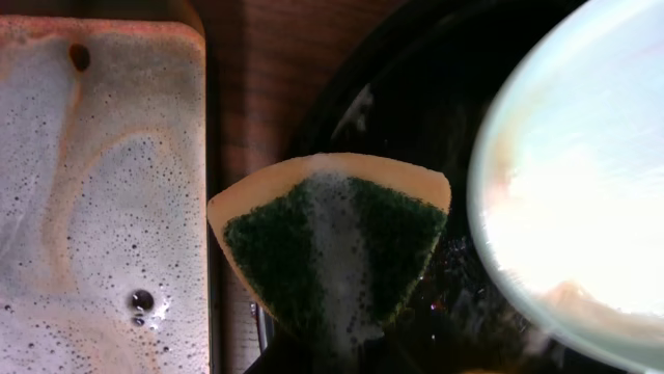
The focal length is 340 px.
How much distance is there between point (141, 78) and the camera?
162 mm

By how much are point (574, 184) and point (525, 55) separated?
0.073 m

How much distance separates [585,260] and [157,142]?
218 mm

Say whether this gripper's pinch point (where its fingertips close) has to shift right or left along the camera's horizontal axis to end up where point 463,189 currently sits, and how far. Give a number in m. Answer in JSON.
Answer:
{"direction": "right", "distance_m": 0.064}

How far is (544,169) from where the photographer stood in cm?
15.5

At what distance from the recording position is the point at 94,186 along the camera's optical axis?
0.538 feet

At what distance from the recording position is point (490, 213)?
0.522ft

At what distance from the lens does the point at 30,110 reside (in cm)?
15.9

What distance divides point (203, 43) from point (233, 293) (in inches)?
5.08

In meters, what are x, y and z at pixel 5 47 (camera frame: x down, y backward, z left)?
(-0.065, -0.155, 0.152)

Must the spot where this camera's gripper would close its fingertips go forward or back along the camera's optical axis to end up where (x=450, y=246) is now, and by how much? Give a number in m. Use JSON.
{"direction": "forward", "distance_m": 0.073}

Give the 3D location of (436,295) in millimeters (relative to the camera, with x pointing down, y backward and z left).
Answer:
(55, -171, -51)

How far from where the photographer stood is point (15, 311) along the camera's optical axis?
0.544 ft

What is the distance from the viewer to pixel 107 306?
0.555 feet

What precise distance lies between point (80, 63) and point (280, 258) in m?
0.160

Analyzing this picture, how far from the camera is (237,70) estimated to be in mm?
172

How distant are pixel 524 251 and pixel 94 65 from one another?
0.737 ft

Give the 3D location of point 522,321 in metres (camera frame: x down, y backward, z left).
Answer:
(0.069, -0.171, -0.096)

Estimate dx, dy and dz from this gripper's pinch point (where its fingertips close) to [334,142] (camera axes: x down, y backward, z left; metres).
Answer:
(-0.056, -0.077, -0.001)

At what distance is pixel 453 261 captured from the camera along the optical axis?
168 mm

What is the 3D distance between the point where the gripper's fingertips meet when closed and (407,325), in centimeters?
9.4

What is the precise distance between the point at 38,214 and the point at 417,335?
198 mm
